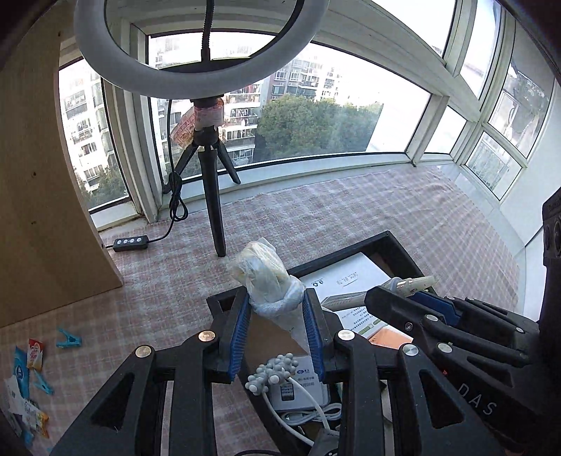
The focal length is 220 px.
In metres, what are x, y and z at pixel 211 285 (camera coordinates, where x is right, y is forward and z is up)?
(-0.093, 0.292, -0.068)

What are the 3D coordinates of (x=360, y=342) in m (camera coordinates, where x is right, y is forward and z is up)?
(0.032, 0.070, -0.040)

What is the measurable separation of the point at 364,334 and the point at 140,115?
0.395 metres

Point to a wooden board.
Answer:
[39,210]

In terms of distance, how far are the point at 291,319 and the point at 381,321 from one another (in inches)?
6.39

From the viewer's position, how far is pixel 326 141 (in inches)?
19.85

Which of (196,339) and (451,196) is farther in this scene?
(451,196)

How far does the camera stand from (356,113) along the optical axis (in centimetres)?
47.0

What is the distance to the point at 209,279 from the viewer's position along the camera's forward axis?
297 mm

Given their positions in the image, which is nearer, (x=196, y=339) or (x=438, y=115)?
(x=196, y=339)

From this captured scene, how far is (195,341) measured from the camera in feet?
0.237

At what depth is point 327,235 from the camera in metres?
0.385

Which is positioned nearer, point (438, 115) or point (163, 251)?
point (163, 251)

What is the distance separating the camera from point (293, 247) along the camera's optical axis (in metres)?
0.357

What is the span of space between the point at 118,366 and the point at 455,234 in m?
0.813

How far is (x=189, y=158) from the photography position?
276 mm

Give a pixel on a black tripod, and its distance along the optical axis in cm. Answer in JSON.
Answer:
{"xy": [214, 196], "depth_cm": 27.5}

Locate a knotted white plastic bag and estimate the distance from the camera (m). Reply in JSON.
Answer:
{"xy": [268, 277], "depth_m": 0.106}

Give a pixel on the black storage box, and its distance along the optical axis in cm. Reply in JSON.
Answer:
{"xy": [351, 251], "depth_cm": 31.3}

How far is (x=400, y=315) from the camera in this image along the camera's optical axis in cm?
9.5

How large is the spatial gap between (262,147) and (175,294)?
1.107 ft
